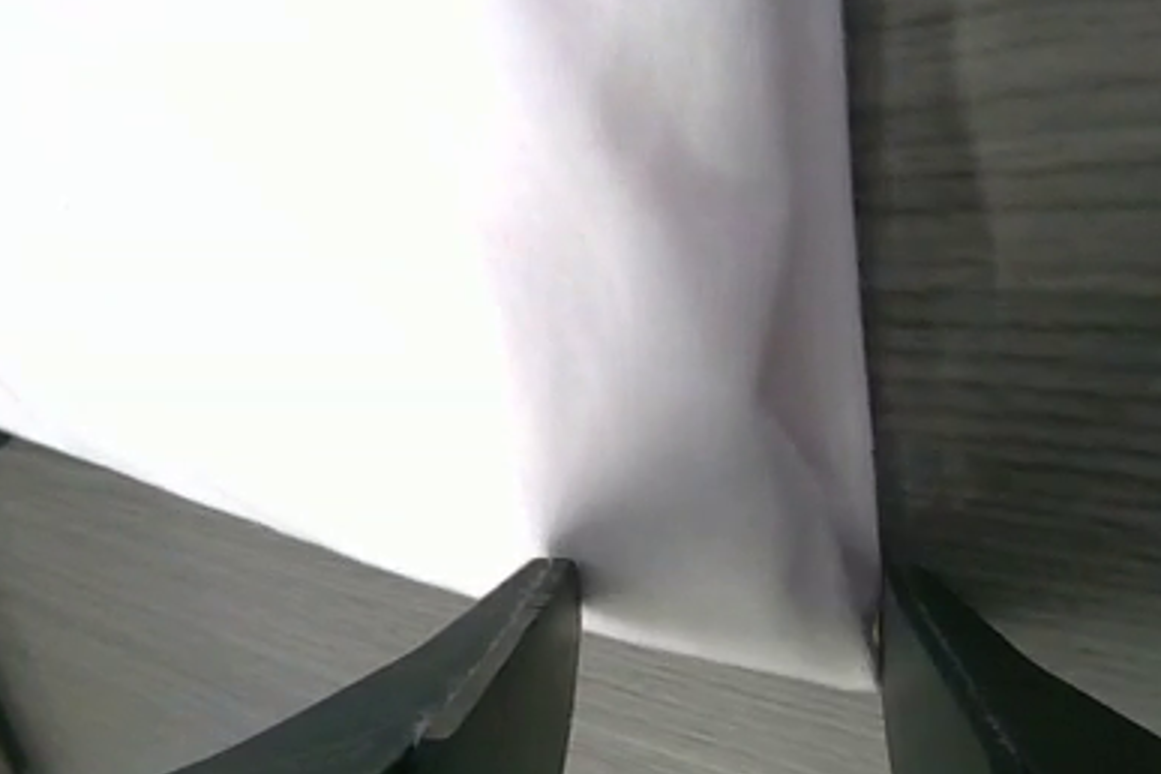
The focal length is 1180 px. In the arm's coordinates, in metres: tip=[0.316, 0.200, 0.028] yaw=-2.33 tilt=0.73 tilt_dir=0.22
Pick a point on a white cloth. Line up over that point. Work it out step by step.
White cloth: at (343, 112)
Where the gripper would land: (723, 590)
Error right in the picture: about -0.061 m
Error up in the picture: about 0.053 m
Picture right, in the arm's axes = (cos(yaw), sin(yaw)) = (cos(-2.33), sin(-2.33)) = (-0.688, -0.725)
Picture up, in the arm's axes = (-sin(yaw), cos(yaw)) = (0.725, -0.688)
Move = error right * picture right + error up * picture up = -0.061 * (-0.688, -0.725) + 0.053 * (0.725, -0.688) = (0.080, 0.008) m
Target = tip + move = (0.316, 0.200) + (0.080, 0.008) = (0.396, 0.208) m
Length of the move = sqrt(0.080^2 + 0.008^2) = 0.080 m
Lined up already (within 0.02 m)? 0.080 >= 0.02, so no
